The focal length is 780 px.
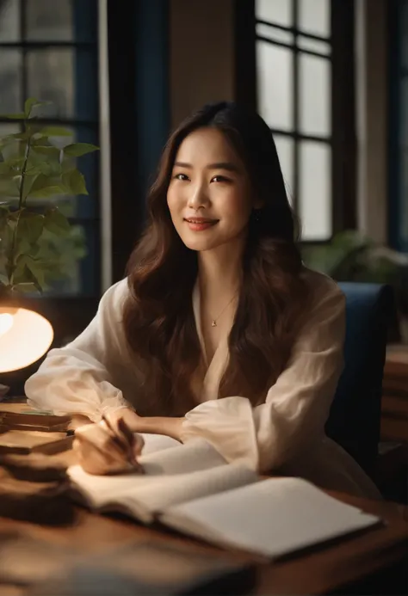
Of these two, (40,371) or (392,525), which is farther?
(40,371)

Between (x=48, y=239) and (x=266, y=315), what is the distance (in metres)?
1.21

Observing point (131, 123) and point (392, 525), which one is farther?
point (131, 123)

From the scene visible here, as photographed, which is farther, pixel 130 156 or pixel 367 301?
pixel 130 156

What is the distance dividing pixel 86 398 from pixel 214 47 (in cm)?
173

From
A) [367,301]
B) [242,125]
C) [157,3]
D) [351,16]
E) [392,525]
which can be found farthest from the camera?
[351,16]

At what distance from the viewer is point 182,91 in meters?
2.77

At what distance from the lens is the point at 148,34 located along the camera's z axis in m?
2.74

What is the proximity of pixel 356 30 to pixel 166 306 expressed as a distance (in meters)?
2.72

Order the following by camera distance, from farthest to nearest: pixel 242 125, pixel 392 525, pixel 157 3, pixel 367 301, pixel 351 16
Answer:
pixel 351 16 → pixel 157 3 → pixel 367 301 → pixel 242 125 → pixel 392 525

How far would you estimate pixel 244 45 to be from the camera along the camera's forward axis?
3.03 m

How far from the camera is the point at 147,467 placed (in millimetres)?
1188

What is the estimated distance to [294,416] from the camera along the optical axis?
4.79ft

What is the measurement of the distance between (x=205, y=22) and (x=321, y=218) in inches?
52.2

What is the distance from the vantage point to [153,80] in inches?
108

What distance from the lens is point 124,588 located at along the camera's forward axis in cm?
83

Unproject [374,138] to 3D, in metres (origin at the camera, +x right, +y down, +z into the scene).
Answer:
(0.88, -0.82, 4.00)

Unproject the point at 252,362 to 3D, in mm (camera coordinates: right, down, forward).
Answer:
(101, 134, 1612)

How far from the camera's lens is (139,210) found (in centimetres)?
279

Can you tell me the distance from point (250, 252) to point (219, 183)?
193 mm

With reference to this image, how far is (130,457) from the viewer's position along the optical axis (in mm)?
1203

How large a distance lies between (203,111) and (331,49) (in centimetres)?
250

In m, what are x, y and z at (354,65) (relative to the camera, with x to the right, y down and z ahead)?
(0.77, -1.19, 3.99)
